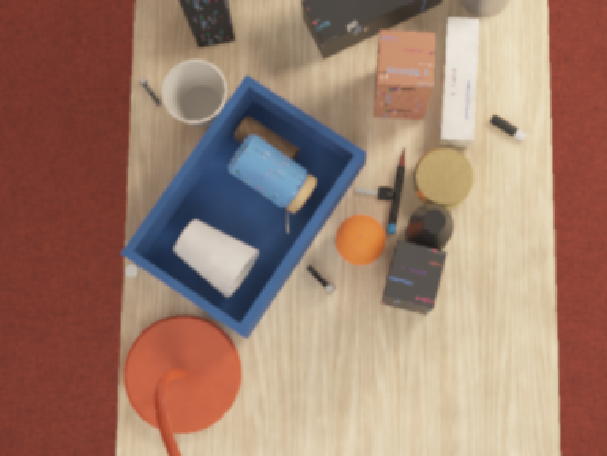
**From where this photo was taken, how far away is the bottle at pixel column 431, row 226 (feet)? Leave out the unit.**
4.5

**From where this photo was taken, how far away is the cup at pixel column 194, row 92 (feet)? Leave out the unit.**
5.1

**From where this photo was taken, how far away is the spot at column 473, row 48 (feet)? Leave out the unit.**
5.0

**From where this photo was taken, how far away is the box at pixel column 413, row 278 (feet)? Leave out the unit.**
4.5

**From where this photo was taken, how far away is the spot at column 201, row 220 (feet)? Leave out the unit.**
5.0

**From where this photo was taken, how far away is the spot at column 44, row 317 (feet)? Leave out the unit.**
7.9

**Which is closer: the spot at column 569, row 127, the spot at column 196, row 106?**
spot at column 196, row 106

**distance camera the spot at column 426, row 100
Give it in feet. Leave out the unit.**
4.7

